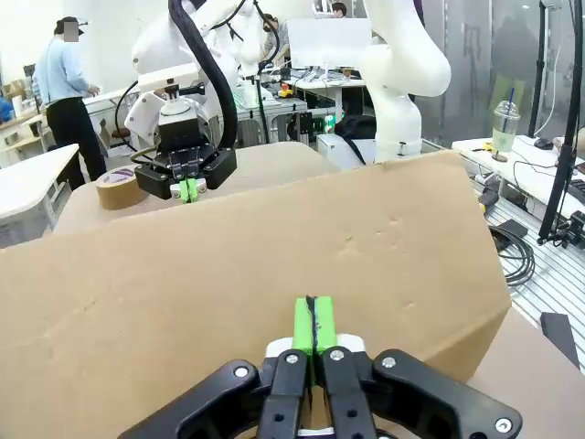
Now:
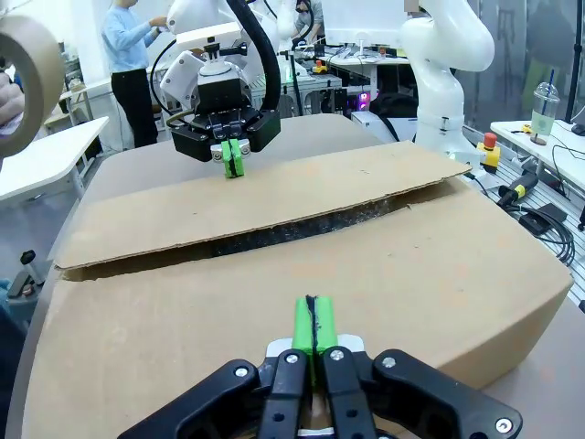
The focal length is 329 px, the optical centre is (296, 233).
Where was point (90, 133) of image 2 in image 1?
[62, 160]
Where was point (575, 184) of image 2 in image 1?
[536, 198]
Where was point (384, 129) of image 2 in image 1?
[349, 151]
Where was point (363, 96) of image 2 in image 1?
[328, 118]
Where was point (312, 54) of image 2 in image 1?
[278, 77]
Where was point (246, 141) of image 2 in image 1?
[203, 180]
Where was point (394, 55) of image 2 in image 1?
[359, 77]
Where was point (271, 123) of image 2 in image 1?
[227, 162]
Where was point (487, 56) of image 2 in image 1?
[443, 81]
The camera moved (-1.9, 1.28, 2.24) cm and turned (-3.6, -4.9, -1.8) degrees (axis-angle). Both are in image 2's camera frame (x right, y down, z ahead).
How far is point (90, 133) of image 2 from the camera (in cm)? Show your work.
Match in image 1: (62, 160)
Lens distortion: too large to triangulate
Depth ≈ 96.5 cm
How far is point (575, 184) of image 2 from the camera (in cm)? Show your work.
Match in image 1: (536, 198)
Lens distortion: too large to triangulate
Depth ≈ 64.8 cm
